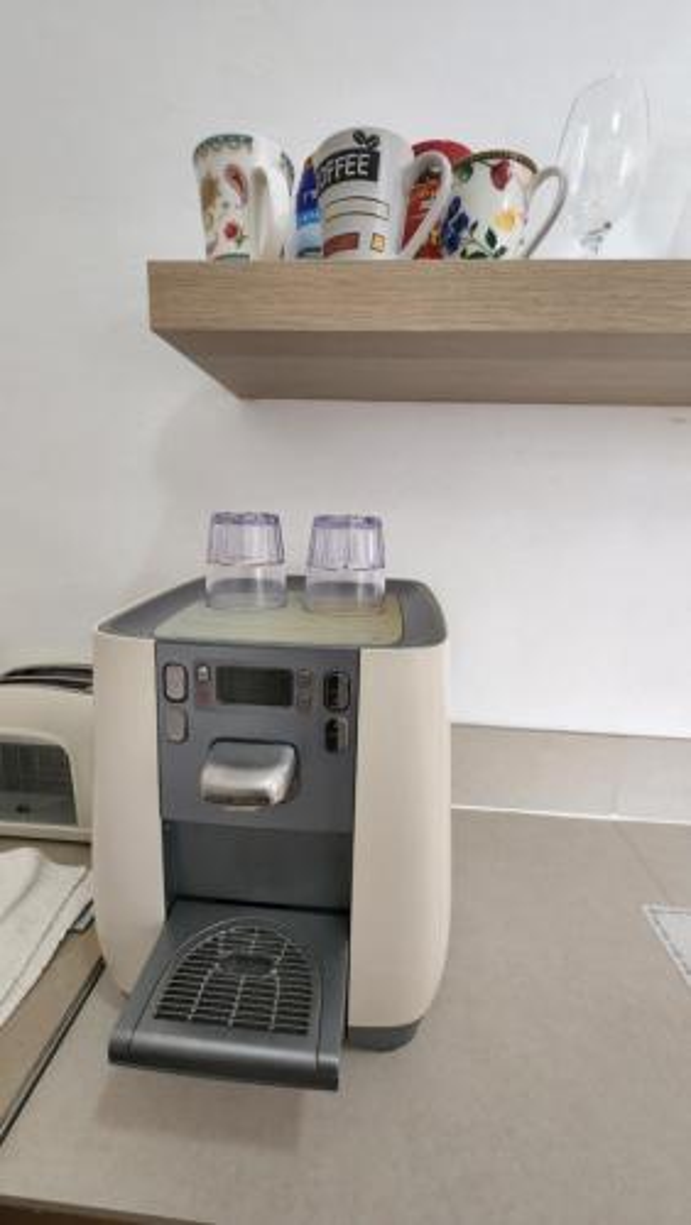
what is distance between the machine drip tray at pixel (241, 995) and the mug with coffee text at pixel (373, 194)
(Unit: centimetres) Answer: ~58.8 cm
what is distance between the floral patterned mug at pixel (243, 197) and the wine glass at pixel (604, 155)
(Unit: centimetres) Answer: ~35.2 cm
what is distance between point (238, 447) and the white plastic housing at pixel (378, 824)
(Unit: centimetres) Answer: ~49.9 cm
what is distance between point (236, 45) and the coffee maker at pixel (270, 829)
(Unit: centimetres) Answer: ~79.6 cm
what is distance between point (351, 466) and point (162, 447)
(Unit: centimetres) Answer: ~22.8 cm
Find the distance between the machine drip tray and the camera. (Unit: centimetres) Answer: ~43.6 cm
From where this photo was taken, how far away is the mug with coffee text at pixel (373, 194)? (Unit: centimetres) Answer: ~49.7 cm
